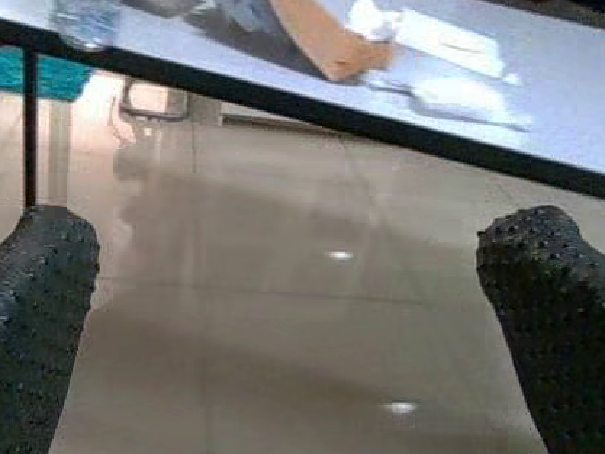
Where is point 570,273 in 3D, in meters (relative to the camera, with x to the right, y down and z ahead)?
(0.035, 0.006, 0.080)

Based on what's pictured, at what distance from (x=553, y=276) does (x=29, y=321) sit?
0.068 m

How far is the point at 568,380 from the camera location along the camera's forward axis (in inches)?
3.27

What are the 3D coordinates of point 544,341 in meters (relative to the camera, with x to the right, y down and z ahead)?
(0.034, 0.016, 0.087)

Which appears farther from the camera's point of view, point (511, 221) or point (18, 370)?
point (511, 221)

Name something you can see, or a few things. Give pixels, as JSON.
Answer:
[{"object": "clear plastic bottle", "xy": [86, 0]}]

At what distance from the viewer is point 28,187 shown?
3.580 ft

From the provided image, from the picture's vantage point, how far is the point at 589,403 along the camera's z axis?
79mm

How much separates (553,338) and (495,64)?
43.2 centimetres

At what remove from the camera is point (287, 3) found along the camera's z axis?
1.490 ft

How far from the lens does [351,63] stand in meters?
0.466

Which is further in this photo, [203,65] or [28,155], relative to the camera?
[28,155]

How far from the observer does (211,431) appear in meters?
0.890

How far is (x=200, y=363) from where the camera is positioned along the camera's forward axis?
97.7cm

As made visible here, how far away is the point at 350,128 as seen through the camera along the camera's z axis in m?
0.419

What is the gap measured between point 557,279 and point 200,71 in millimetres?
358

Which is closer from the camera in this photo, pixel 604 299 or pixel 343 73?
pixel 604 299

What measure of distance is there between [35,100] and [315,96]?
0.781 m
